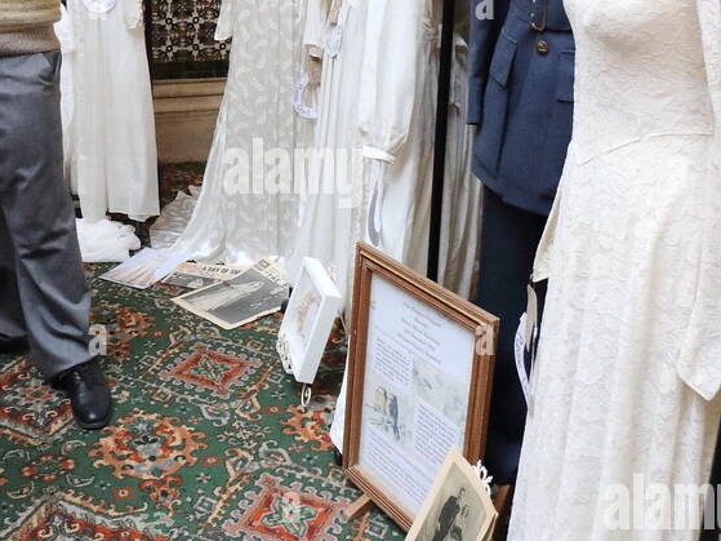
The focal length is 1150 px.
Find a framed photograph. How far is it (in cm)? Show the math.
Pixel: (412, 381)
Endpoints: (405, 528), (412, 270)
Span in pixels = sqrt((412 - 405)^2 + (528 - 270)^2) = 258 px
True span: about 54.6 cm
Distance = focal length * true span / span in pixels = 1150 * 54.6 / 258 = 243.4 cm
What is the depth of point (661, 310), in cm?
168.5
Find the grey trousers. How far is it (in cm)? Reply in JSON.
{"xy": [8, 196], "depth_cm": 284.0}
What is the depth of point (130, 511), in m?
2.553
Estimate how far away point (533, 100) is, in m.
2.054
